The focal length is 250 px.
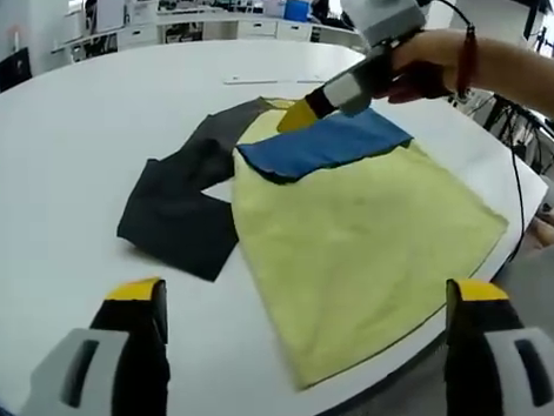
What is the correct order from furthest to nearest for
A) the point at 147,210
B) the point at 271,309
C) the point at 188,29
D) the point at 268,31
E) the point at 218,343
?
1. the point at 188,29
2. the point at 268,31
3. the point at 147,210
4. the point at 271,309
5. the point at 218,343

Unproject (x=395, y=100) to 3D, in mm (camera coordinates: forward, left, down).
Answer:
(216, -121, -109)

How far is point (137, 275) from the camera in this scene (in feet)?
0.636

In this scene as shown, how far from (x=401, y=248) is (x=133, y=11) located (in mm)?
2521

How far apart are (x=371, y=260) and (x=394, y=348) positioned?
9.0cm

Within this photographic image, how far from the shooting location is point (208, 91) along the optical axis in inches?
18.54

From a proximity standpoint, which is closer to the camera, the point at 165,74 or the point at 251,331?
the point at 251,331

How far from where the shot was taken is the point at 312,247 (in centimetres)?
23.2

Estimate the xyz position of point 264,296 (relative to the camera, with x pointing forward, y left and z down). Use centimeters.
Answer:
(19.8, 1.2, 7.4)

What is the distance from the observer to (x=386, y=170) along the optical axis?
32.8 cm

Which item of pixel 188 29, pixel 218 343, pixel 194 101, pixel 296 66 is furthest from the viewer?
pixel 188 29

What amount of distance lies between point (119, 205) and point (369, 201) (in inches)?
11.60

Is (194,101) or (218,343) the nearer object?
(218,343)

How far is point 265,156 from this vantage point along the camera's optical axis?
1.032 ft

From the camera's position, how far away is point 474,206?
0.293 meters

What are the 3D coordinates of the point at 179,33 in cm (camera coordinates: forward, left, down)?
(350.2, 192.6, -312.0)

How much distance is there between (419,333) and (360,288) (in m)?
0.072

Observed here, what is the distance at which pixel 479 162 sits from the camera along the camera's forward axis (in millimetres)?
398

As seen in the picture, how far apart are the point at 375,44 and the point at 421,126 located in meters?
0.387

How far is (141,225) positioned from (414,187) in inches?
13.38

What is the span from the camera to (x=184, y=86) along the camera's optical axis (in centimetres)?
48.4

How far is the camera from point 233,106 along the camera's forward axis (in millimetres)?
423

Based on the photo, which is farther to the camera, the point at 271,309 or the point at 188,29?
the point at 188,29
